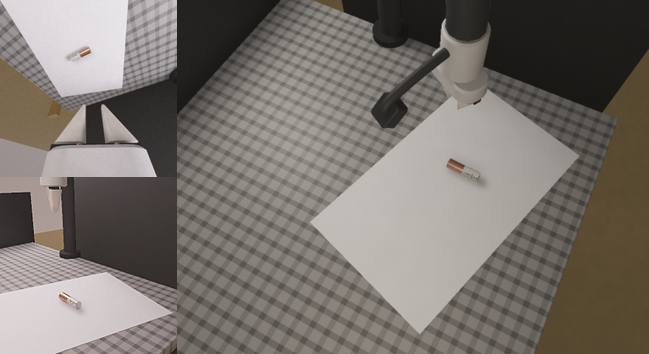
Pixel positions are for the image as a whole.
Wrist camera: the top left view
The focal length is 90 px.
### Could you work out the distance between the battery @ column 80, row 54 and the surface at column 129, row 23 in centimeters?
Approx. 16.1 cm.

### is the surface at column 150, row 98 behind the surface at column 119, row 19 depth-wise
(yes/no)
Yes.

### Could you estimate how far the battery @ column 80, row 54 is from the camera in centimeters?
Approx. 30.0 cm.

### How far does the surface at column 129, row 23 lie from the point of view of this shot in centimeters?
Approx. 26.3 cm.

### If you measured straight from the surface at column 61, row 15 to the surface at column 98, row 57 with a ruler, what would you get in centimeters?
Approx. 16.1 cm.

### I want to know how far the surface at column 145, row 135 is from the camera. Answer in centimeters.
Approx. 50.7 cm.

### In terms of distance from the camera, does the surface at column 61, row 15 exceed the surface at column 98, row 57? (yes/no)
No.

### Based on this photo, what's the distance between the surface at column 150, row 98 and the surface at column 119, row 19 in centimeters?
Approx. 55.1 cm.

